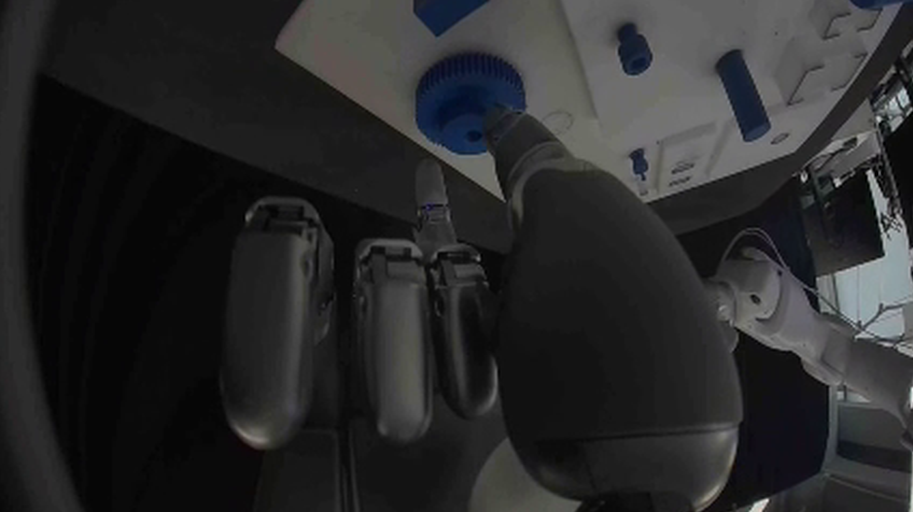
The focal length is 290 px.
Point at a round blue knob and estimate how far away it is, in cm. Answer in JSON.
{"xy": [474, 100], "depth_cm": 13.4}
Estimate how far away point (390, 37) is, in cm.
11.4
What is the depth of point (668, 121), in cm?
19.9
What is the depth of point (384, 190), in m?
0.248
